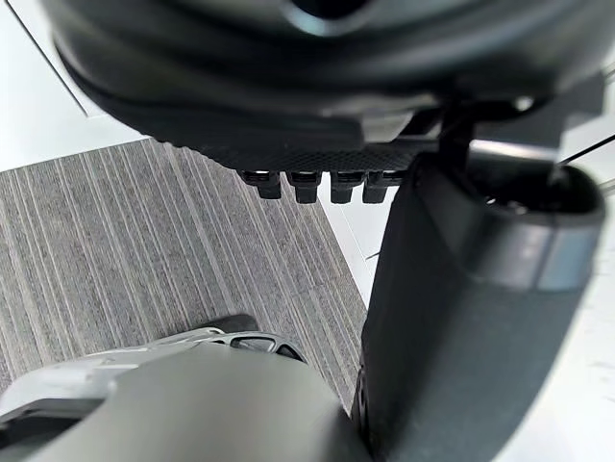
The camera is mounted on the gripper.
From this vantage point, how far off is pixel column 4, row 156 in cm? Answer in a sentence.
I'd say 49.5 cm.
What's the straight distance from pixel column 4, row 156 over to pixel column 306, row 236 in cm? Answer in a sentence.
The distance is about 56.7 cm.
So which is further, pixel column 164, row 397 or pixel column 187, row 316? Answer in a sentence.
Pixel column 187, row 316 is further away.
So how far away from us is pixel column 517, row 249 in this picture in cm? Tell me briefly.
3.7 cm, roughly.
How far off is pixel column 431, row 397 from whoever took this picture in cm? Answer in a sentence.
Its depth is about 4.7 cm.
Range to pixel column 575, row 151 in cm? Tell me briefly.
20.3 cm from the camera.
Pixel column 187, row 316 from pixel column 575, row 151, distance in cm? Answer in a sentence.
I get 61.4 cm.
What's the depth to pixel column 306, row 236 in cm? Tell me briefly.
Roughly 66.9 cm from the viewpoint.
